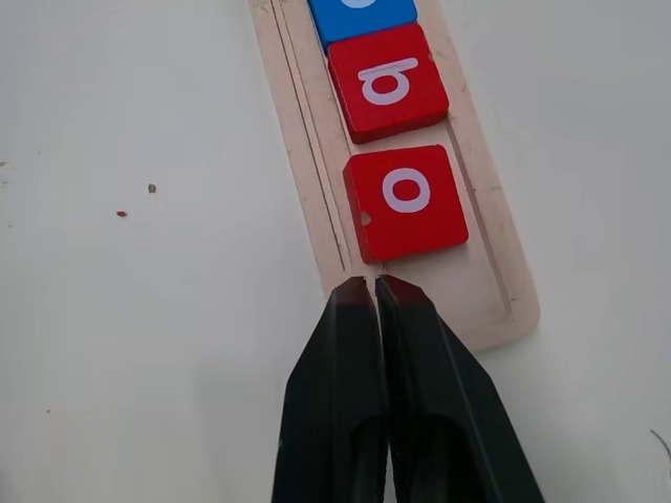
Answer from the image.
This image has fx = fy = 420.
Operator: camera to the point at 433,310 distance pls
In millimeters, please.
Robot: around 76 millimeters
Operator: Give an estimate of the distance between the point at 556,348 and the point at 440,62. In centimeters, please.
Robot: around 9.3 centimeters
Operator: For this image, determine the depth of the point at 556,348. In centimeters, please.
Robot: around 11.8 centimeters
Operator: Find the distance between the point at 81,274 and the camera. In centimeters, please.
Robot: around 13.1 centimeters
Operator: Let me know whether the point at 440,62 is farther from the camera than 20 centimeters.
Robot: nope
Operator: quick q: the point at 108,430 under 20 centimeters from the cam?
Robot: yep
